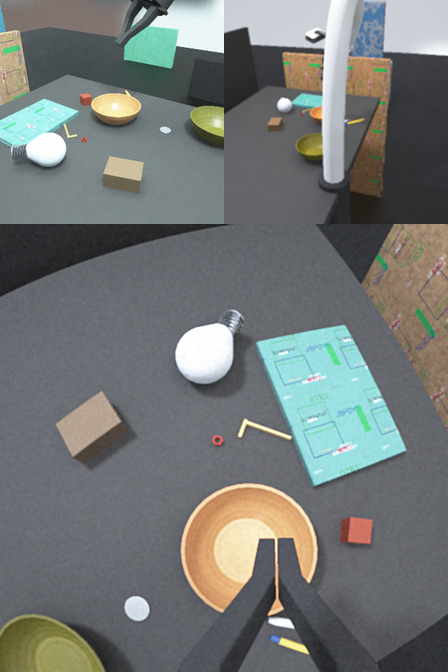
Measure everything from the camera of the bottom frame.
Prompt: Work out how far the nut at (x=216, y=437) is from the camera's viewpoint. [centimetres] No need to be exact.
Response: Approximately 34 centimetres

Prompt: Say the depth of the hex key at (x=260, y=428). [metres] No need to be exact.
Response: Approximately 0.34 metres

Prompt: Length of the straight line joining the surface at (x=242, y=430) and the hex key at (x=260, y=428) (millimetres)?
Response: Approximately 19 millimetres

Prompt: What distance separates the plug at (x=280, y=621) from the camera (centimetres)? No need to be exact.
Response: Approximately 28 centimetres

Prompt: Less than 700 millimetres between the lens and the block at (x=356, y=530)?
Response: Yes

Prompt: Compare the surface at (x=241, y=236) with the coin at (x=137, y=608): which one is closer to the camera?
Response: The coin at (x=137, y=608)

